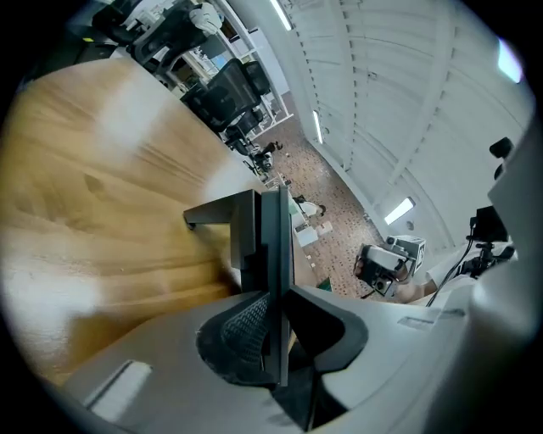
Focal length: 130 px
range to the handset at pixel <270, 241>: 0.10 meters.
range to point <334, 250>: 3.19 meters.
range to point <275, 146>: 2.92 meters.
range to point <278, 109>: 2.89 meters.
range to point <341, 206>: 3.42 meters.
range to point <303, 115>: 3.31 meters.
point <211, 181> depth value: 0.22 meters.
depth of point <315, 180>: 3.65 meters.
